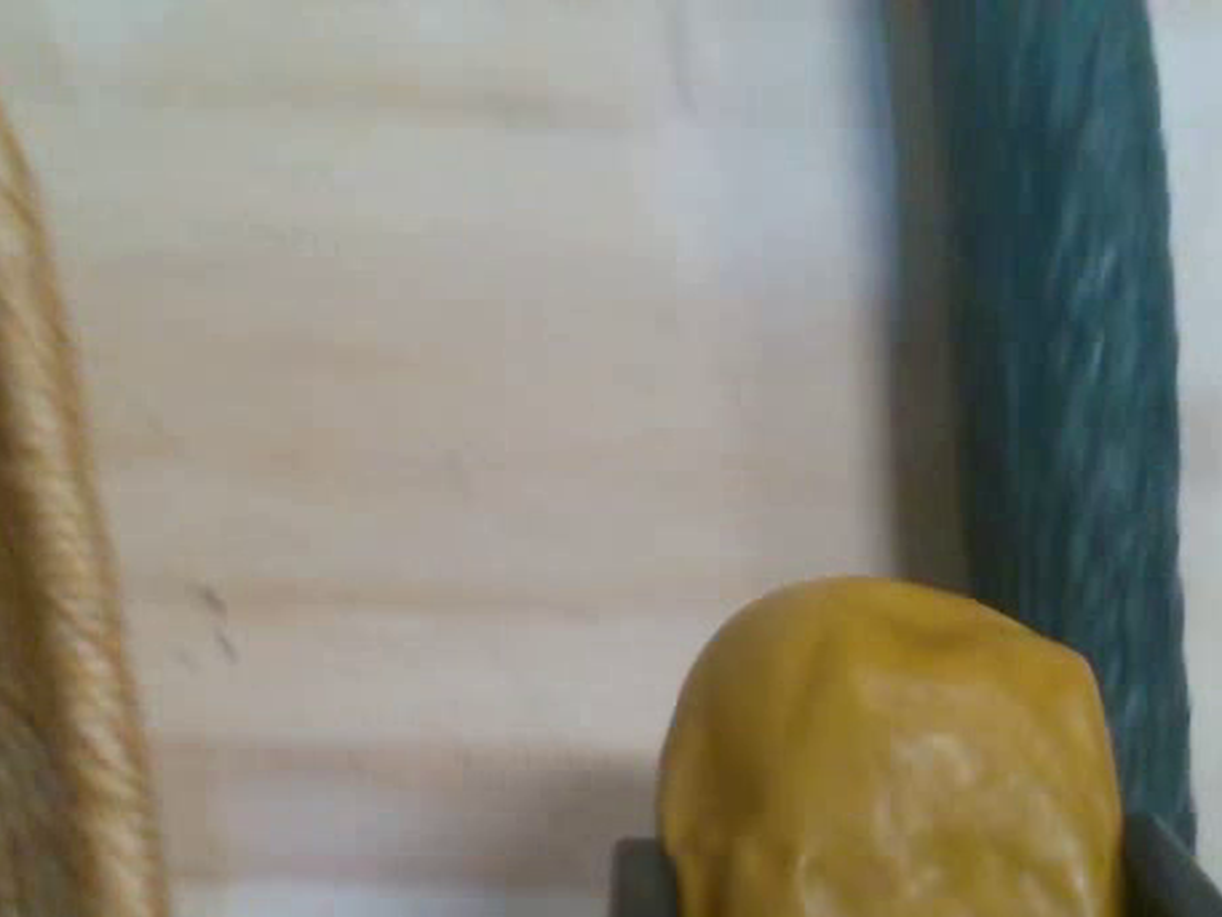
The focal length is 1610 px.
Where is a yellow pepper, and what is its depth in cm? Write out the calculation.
Position in the image: (891, 795)
Edge pixels: (677, 871), (1116, 871)
Size in pixels = 1116 − 677 = 439 px
Actual size ≈ 4.4 cm
Distance from the camera = focal length × actual size ÷ size in pixels = 1610 × 4.4 ÷ 439 = 16.1 cm
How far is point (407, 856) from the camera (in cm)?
28.0
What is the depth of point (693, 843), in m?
0.17
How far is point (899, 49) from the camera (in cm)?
32.0
